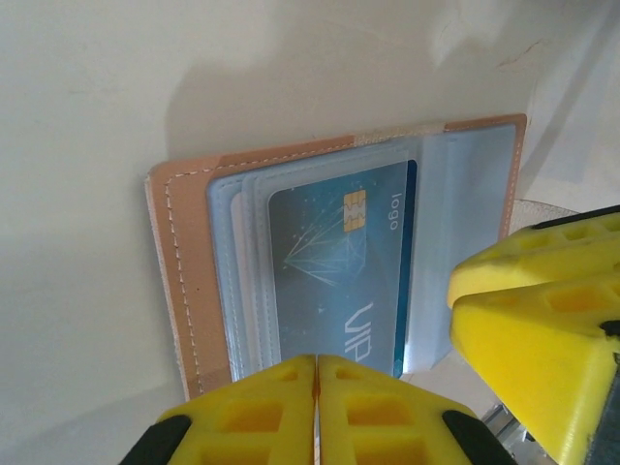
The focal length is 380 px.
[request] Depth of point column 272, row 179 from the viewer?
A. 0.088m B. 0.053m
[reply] A
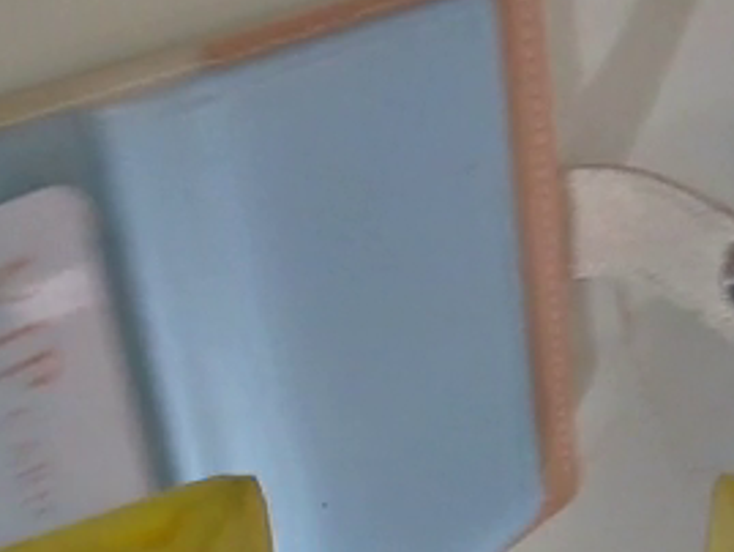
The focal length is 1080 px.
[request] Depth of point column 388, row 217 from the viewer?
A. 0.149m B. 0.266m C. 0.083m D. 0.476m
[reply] A
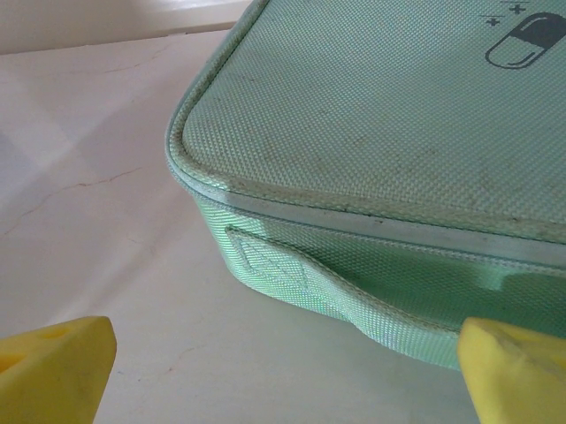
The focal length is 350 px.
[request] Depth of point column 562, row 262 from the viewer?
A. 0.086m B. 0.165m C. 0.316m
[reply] A
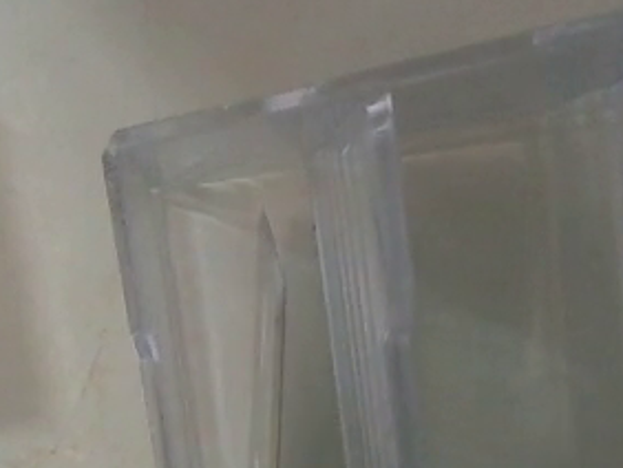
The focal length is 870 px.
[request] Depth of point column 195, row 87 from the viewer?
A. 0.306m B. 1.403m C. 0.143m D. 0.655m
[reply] C
